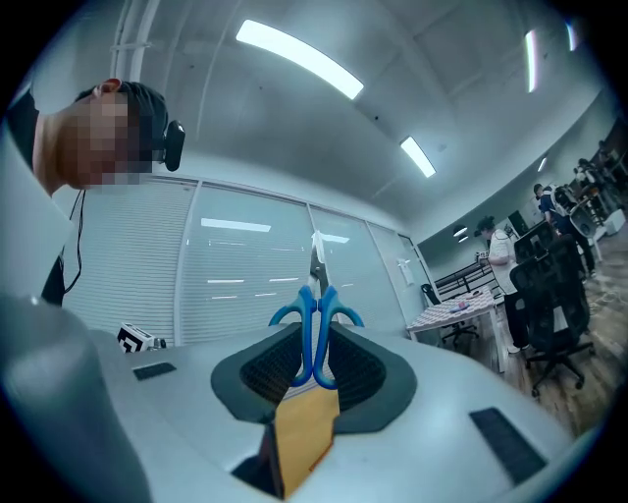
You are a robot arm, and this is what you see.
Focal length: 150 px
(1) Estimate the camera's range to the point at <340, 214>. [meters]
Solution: 1.930
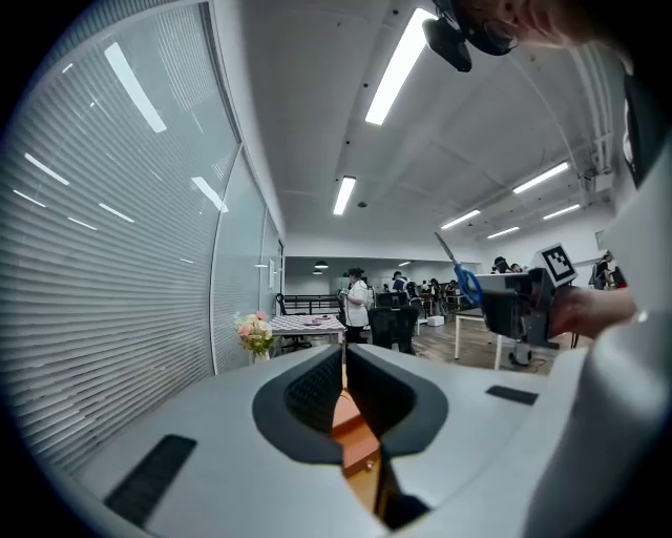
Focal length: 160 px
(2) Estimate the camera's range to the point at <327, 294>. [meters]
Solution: 5.373
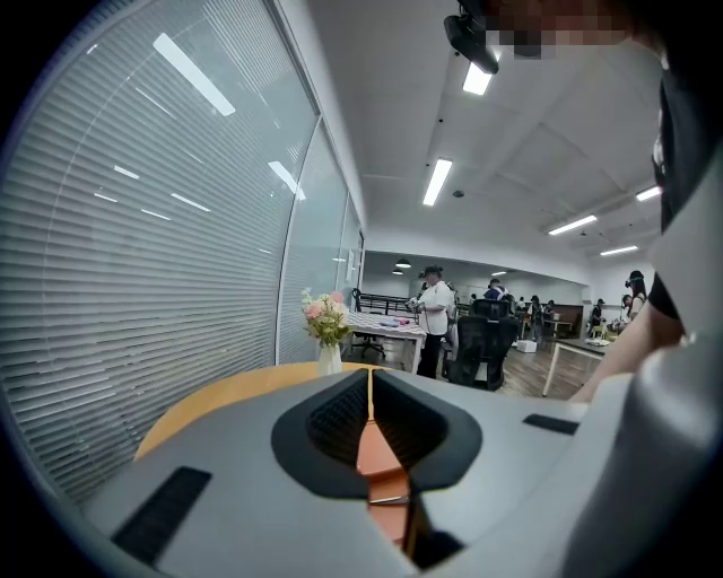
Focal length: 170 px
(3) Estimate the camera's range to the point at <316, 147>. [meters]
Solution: 1.008
